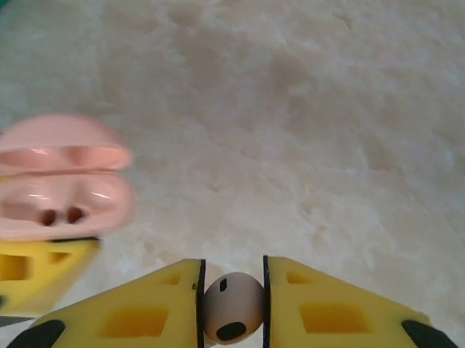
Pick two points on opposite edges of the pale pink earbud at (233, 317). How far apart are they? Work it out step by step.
Actual size ≈ 1.5 cm
Opposite edges: (233, 272), (233, 343)
Apparent size = 343 − 272 = 71 px
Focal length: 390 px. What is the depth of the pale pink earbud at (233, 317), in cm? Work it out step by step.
Depth = focal length × actual size ÷ apparent size = 390 × 1.5 ÷ 71 = 8.2 cm
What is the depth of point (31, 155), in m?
0.132
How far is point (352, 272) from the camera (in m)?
0.335
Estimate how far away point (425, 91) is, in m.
0.405
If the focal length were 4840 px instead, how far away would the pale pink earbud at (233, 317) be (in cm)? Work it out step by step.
Depth = focal length × actual size ÷ apparent size = 4840 × 1.5 ÷ 71 = 102.3 cm
